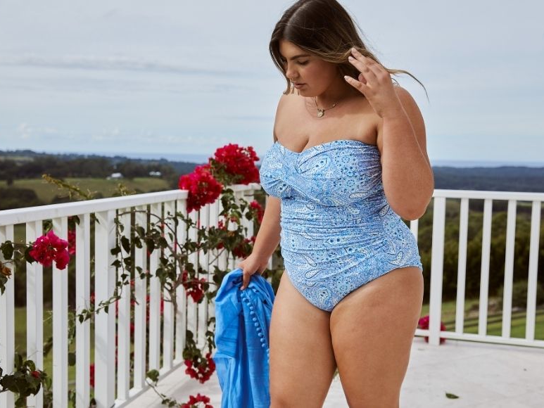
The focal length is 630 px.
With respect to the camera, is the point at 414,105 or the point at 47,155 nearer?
the point at 414,105

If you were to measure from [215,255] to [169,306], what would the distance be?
0.56 m

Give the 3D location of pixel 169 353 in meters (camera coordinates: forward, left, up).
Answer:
(3.36, 0.54, -0.80)

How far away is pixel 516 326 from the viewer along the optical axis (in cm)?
1332

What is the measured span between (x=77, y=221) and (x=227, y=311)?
0.77 meters

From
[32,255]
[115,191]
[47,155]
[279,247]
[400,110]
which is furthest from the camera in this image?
[47,155]

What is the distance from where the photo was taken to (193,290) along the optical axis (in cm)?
322

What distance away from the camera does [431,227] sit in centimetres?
1049

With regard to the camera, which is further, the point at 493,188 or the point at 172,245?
the point at 493,188

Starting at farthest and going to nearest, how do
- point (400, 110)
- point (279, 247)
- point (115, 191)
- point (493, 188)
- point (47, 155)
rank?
point (47, 155) → point (493, 188) → point (279, 247) → point (115, 191) → point (400, 110)

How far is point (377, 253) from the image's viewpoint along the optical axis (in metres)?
1.54

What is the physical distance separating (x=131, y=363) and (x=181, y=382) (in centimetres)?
108

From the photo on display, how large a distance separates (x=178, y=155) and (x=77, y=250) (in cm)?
1209

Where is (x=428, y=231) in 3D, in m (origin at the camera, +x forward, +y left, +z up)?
(10.56, -2.63, -0.47)

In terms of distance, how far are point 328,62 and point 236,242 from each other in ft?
6.60

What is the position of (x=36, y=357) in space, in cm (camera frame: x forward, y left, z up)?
(217, 81, -52)

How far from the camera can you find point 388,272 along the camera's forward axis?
1.54m

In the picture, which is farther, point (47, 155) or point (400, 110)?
point (47, 155)

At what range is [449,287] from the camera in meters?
12.4

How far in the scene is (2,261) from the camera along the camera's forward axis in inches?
80.1

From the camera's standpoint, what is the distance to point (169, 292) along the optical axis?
3.21 metres

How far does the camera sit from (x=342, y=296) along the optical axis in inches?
61.6

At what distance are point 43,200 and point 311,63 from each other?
11.2 meters
